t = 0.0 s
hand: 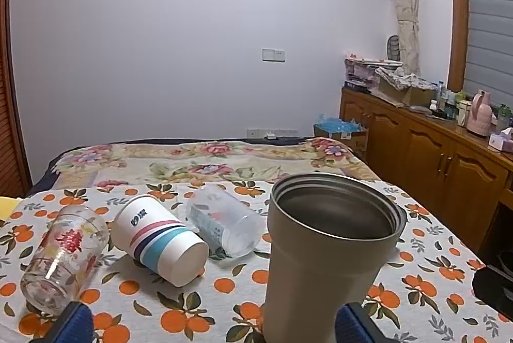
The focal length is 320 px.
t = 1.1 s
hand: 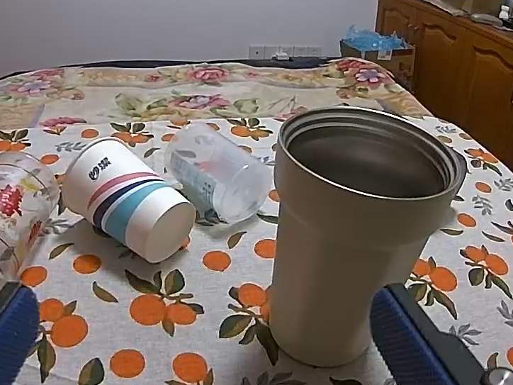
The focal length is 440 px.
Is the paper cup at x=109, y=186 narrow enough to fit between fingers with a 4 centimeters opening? no
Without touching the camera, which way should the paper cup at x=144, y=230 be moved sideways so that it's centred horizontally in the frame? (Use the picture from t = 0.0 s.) right
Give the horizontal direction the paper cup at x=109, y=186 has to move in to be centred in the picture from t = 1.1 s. right
